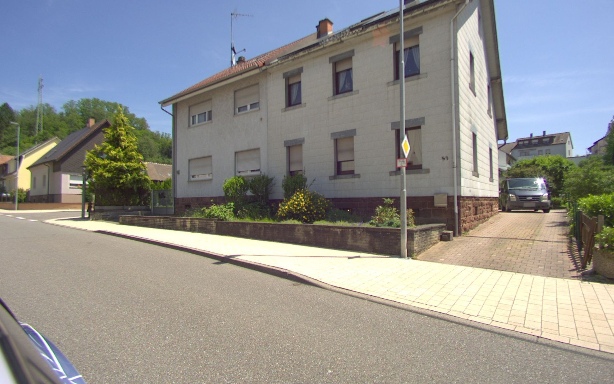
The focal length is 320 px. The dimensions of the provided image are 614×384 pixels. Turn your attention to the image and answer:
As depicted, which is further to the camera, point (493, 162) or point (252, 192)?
point (493, 162)

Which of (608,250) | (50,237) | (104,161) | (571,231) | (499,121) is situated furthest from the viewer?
(104,161)

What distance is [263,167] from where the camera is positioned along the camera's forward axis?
14.9m

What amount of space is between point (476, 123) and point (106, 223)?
18530mm

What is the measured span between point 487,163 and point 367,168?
6.20 m

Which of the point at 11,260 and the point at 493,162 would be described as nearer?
the point at 11,260

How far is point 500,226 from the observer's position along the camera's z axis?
11.7 metres

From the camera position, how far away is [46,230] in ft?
48.4

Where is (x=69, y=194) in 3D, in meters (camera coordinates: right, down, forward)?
(-25.25, 0.33, 34.64)

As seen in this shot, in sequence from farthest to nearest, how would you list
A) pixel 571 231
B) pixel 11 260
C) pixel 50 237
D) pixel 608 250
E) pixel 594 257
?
pixel 50 237 > pixel 571 231 > pixel 11 260 > pixel 594 257 > pixel 608 250

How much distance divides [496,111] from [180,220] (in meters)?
16.7

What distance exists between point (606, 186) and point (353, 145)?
354 inches

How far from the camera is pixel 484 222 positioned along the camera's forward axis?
1261 cm

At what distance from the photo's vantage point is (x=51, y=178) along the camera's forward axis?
117ft

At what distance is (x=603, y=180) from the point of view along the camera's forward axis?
1148 centimetres

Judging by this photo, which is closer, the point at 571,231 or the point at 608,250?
the point at 608,250

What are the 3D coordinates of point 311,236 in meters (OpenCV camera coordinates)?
(0.27, 1.28, 9.15)

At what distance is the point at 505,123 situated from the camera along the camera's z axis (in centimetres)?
1698

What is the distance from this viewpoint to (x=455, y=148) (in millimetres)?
9765

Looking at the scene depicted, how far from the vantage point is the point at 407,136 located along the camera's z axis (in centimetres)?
1134

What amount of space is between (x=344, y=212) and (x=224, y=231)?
4.38 metres

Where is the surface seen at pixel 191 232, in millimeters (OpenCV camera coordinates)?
(-4394, 1585, 12678)

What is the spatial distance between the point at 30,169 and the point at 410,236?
4904 centimetres
